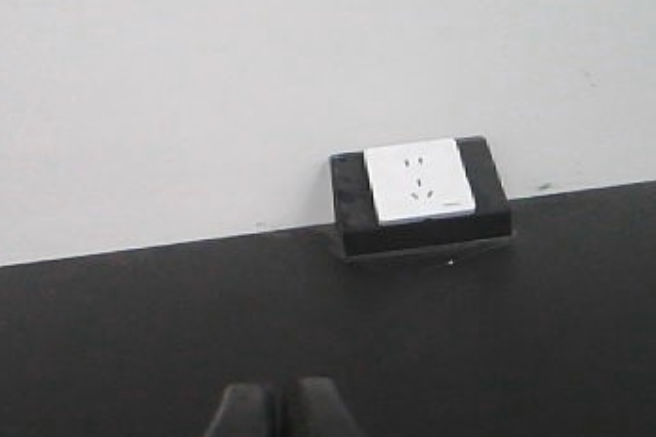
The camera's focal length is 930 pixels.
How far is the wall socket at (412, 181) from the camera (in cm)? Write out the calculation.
True size: about 8.5 cm
Opposite edges: (372, 187), (467, 175)
Size in the image = sqrt((467 - 372)^2 + (187 - 175)^2) = 96 px
Distance from the camera = focal length * true size / size in the image = 930 * 8.5 / 96 = 82.3 cm
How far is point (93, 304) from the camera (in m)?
0.76
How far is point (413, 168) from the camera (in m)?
0.84
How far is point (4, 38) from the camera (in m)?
0.81
